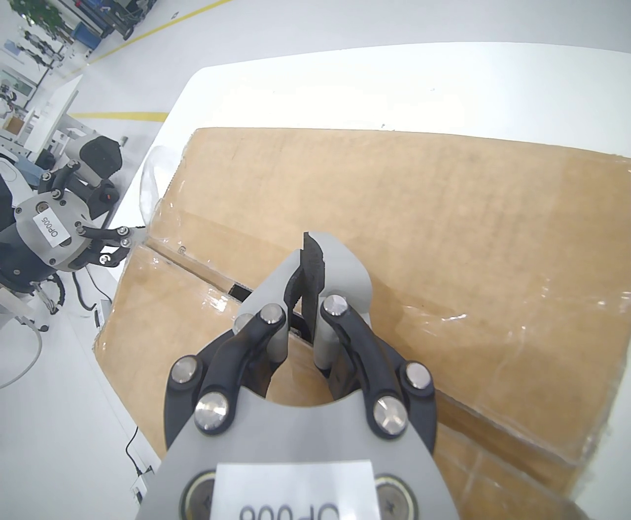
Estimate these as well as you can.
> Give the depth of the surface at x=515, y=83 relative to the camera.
Around 25.5 centimeters
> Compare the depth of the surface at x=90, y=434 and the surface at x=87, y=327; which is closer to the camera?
The surface at x=90, y=434
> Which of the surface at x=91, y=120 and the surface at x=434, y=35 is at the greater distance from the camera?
The surface at x=91, y=120
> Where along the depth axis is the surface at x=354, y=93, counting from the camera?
Around 36.4 centimeters
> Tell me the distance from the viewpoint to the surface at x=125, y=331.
Around 19.3 centimeters
